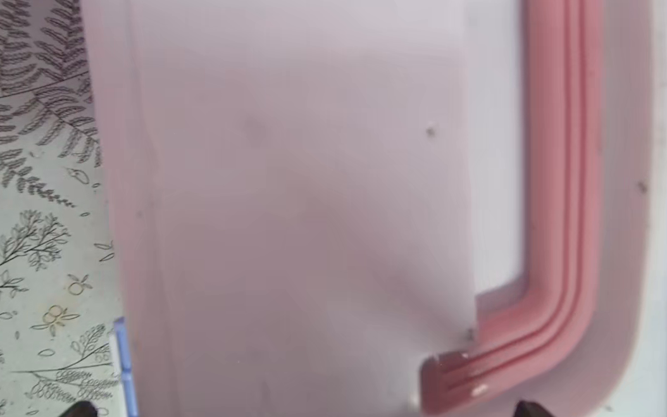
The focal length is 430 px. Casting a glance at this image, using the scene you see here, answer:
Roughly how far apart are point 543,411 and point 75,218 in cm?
19.0

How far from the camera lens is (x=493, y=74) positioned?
106mm

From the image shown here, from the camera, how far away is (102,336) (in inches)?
7.82

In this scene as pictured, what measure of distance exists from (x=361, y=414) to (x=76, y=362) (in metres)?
0.159

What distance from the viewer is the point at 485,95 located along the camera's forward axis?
0.107 metres

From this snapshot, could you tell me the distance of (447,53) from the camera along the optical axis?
95 millimetres

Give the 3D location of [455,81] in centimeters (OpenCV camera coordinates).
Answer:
(2.7, -2.7, 9.6)

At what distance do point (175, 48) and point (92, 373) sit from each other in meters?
0.181

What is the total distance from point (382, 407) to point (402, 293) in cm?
2.7

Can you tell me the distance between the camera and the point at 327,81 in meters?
0.087

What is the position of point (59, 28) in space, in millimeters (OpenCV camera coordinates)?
(-119, -73, 173)

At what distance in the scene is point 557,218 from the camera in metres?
0.119

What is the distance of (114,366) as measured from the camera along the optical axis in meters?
0.202

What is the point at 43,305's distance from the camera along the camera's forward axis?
0.619 feet

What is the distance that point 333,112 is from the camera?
89 mm

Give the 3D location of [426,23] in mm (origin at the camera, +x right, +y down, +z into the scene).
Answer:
(20, -38, 92)
